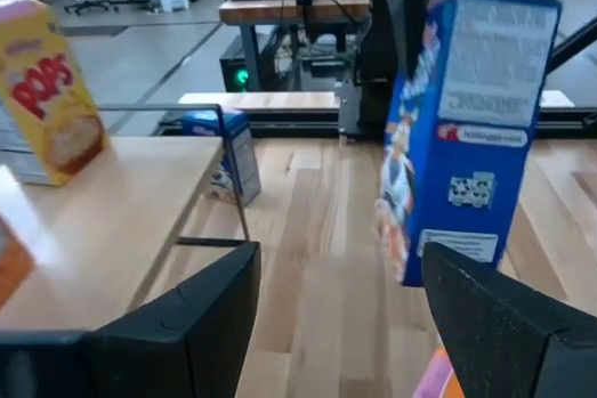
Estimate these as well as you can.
**Question:** Up or down, and how much, to bring the fingers in line with the yellow cereal box at pixel (15, 82) in the wrist camera picture? (in centimetres)
**Answer:** Up 4 centimetres

**Question:** Find how much the blue cereal box at pixel (464, 108) is above or below the end effector axis, per the wrist camera. (in centimetres)
**Answer:** Up 4 centimetres

**Question:** What direction, left or right, puts the gripper in line with the yellow cereal box at pixel (15, 82)?
**Answer:** Left

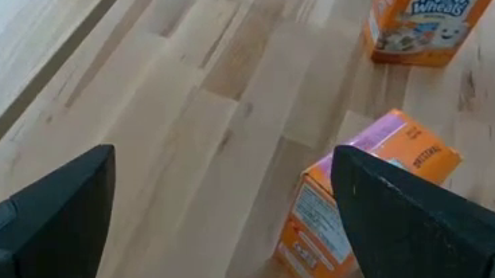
**Question:** Up or down, and how much, to bring the fingers in line with the orange box at pixel (314, 249) in the wrist camera picture? (in centimetres)
**Answer:** Down 11 centimetres

**Question:** What direction, left or right, puts the gripper in line with the orange box at pixel (314, 249)?
**Answer:** Right

